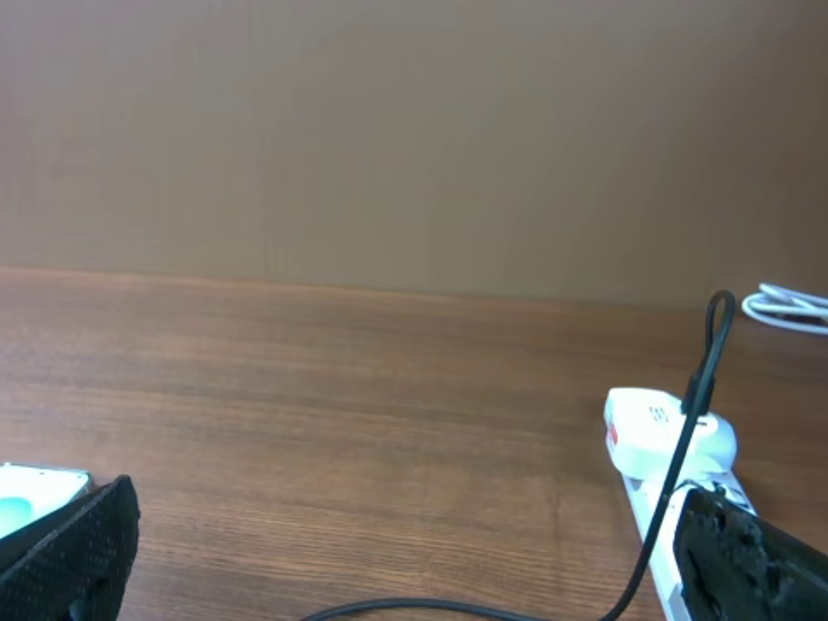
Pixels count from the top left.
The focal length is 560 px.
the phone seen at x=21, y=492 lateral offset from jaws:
23.6cm left
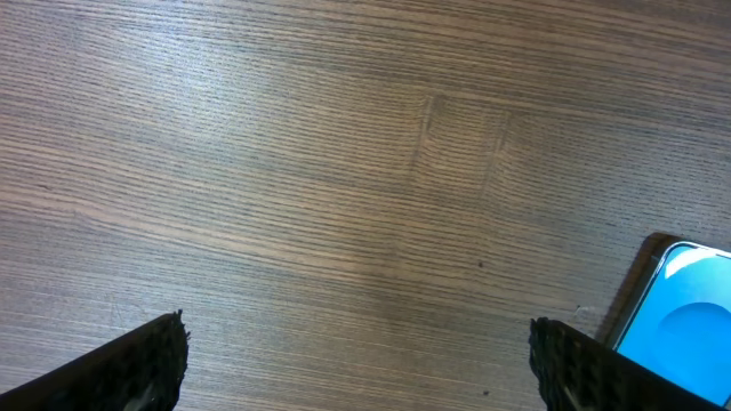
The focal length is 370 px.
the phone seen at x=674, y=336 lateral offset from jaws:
16.1cm right
